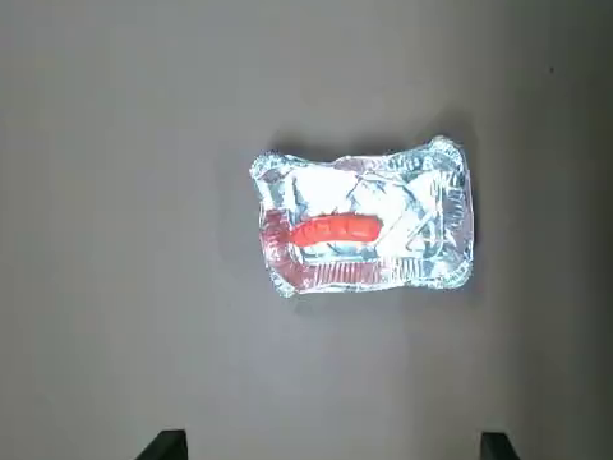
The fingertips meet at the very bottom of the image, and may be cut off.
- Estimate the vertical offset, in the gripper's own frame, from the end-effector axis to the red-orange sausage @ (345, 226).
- up by 0.058 m
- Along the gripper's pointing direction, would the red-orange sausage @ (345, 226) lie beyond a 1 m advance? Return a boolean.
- false
